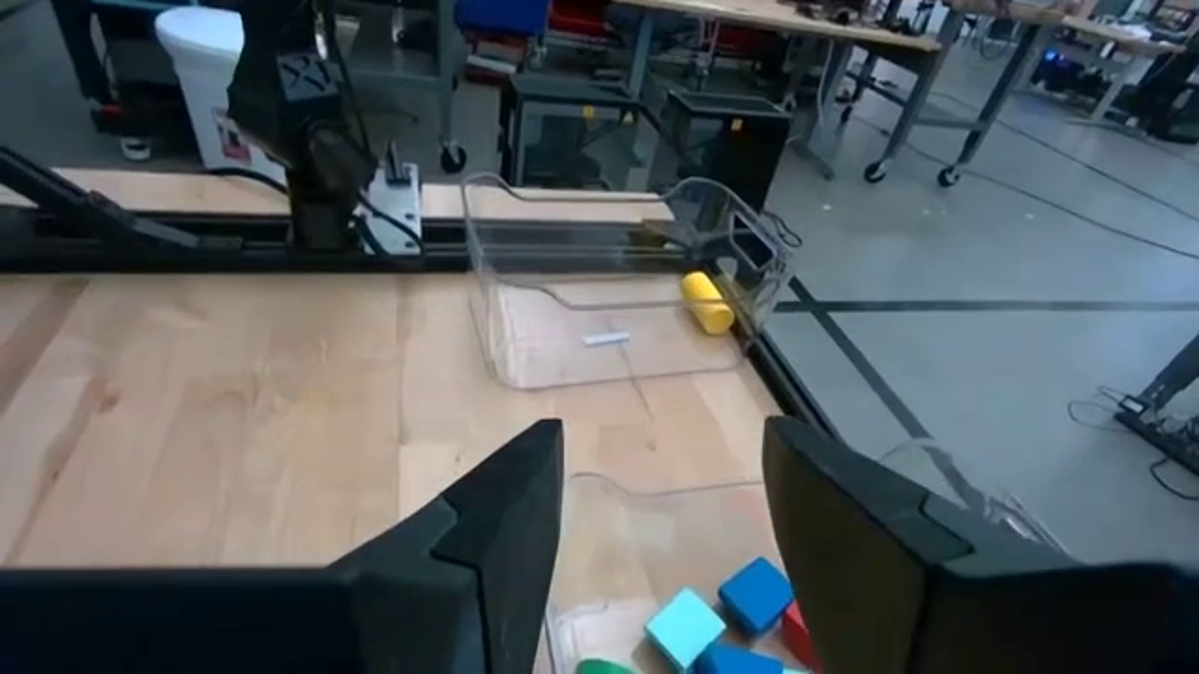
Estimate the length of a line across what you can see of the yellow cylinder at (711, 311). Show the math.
Real size ≈ 6.6 cm
Endpoints: (688, 276), (725, 332)
Apparent size = sqrt((725 - 688)^2 + (332 - 276)^2) = 67 px
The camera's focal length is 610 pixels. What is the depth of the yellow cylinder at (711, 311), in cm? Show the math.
Depth = focal length * real size / apparent size = 610 * 6.6 / 67 = 60.1 cm
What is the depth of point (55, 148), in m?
2.12
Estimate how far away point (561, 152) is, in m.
2.40
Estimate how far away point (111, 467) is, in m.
0.36
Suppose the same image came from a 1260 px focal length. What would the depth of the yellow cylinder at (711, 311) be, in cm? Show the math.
Depth = focal length * real size / apparent size = 1260 * 6.6 / 67 = 124.1 cm
